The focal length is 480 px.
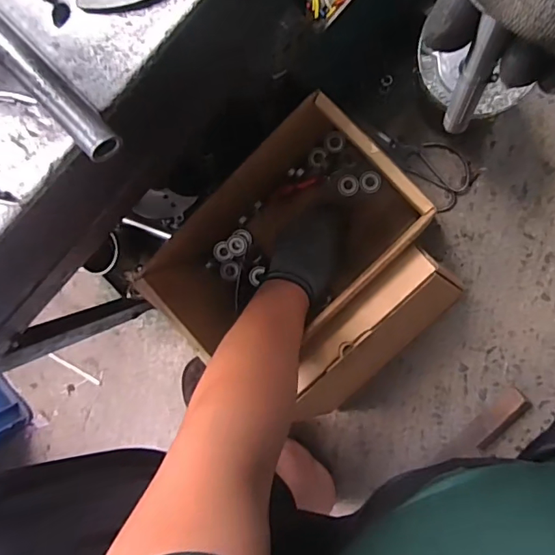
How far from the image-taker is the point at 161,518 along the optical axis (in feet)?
1.052

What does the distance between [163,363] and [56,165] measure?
55.4cm

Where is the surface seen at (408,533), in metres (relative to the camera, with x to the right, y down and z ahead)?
(0.085, 0.160, 0.319)

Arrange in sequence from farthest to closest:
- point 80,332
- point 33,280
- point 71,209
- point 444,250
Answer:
point 444,250 > point 80,332 > point 33,280 > point 71,209

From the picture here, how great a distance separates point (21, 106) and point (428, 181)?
521 mm

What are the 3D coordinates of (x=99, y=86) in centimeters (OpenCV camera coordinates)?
(-10.8, -12.0, 30.3)

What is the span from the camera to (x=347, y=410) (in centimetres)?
76.2

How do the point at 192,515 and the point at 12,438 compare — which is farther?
the point at 12,438

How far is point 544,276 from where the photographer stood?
657 mm

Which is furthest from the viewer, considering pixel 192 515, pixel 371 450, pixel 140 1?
pixel 371 450

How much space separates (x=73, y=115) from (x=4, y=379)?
72.9 cm

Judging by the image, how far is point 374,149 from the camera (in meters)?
0.493

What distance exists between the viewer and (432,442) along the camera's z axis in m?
0.740

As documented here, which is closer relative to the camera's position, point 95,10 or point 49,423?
point 95,10

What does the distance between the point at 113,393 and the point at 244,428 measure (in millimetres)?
565

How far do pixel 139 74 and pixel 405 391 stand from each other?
59.8cm

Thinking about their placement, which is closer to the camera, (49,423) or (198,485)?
(198,485)

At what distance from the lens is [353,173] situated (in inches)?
26.09

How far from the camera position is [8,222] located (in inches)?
13.20

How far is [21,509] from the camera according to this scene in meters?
0.376

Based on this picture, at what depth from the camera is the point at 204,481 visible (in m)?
0.336

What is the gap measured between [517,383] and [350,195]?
369 mm

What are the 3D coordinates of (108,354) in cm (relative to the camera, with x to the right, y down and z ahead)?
(-27.1, 12.1, 85.9)
